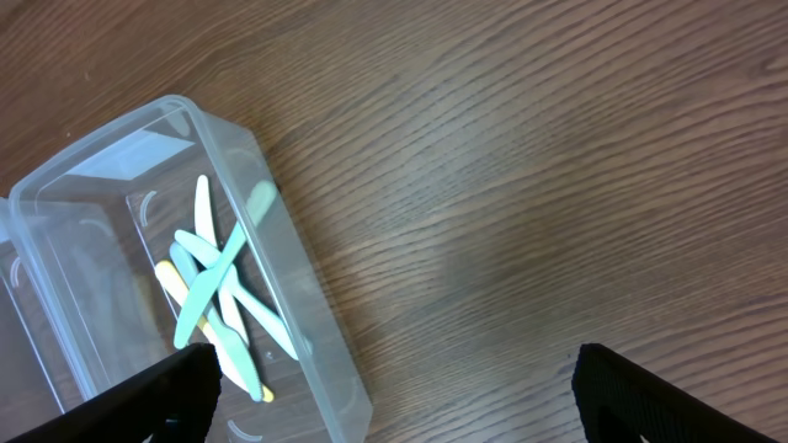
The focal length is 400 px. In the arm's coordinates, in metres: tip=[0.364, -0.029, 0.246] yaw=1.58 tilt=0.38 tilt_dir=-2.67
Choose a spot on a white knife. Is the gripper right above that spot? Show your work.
White knife: at (203, 215)
Going straight down, the gripper lands at: (445, 235)
Error right in the picture: about -0.229 m
Error up in the picture: about 0.013 m
Picture right, in the arm's axes = (cos(yaw), sin(yaw)) = (cos(1.58), sin(1.58)) = (-0.009, 1.000)
Picture up, in the arm's axes = (-sin(yaw), cos(yaw)) = (-1.000, -0.009)
Move = error right * picture right + error up * picture up = -0.229 * (-0.009, 1.000) + 0.013 * (-1.000, -0.009) = (-0.011, -0.229) m
Goal = tip + move = (0.364, -0.029) + (-0.011, -0.229) = (0.353, -0.258) m
Distance to move = sqrt((-0.011)^2 + (-0.229)^2) = 0.229 m
Lined up (within 0.02 m)? 0.229 >= 0.02, so no
